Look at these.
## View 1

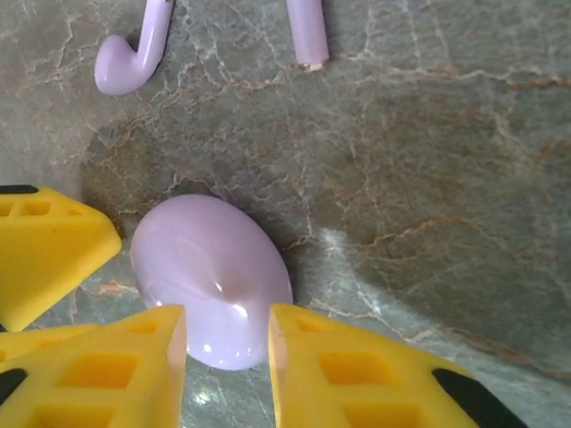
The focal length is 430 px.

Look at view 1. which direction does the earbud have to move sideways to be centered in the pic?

right

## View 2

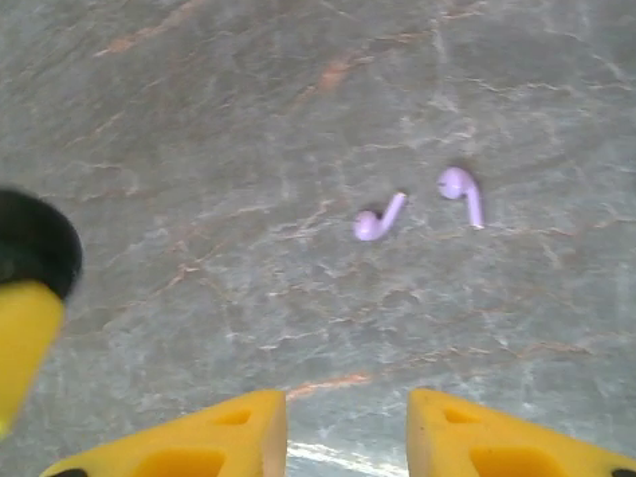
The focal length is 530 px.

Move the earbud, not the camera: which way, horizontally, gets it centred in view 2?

left

